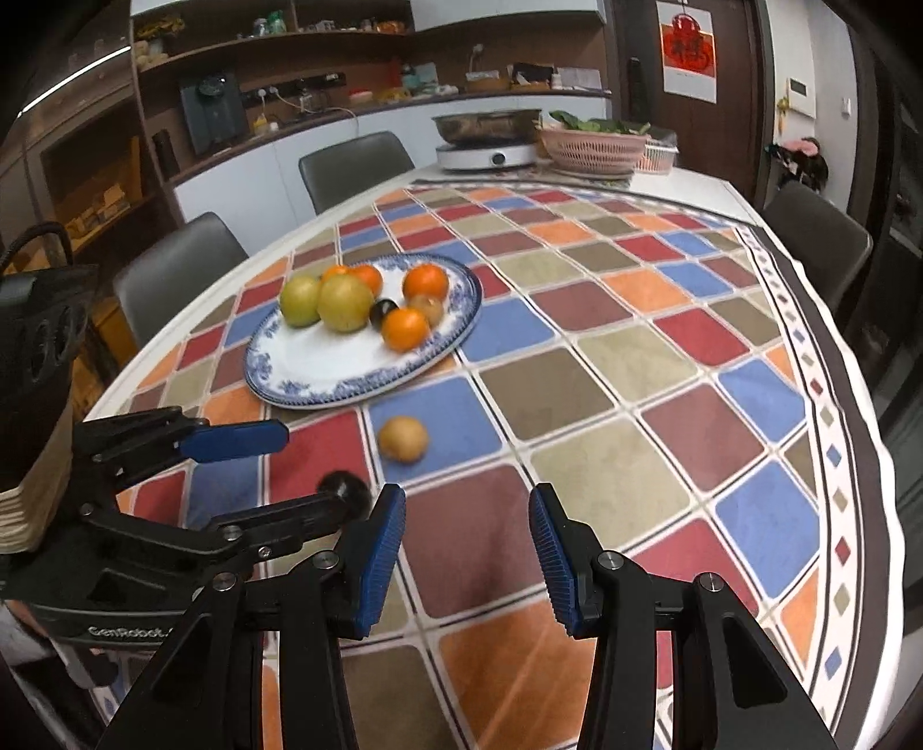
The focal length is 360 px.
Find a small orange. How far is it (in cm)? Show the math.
Pixel: (405, 329)
Opposite edges: (384, 339), (425, 318)
Apparent size = sqrt((425 - 384)^2 + (339 - 318)^2) = 46 px
Actual size ≈ 3.3 cm
Depth = focal length * actual size / apparent size = 360 * 3.3 / 46 = 25.8 cm
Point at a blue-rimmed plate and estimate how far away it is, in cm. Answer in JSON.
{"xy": [296, 368], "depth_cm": 26.3}
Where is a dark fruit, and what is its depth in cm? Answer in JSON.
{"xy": [386, 306], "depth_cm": 26.9}
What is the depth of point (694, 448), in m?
0.175
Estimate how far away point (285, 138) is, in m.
0.859
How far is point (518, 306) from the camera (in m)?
0.286
